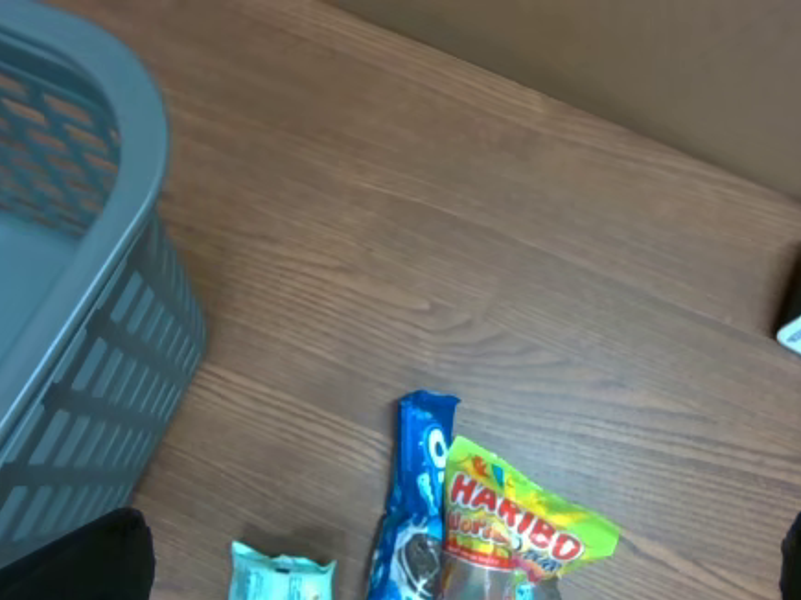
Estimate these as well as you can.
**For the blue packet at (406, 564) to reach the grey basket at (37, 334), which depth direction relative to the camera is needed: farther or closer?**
Closer

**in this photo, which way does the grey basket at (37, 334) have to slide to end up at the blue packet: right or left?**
Right

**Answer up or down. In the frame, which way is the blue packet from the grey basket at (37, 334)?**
Down

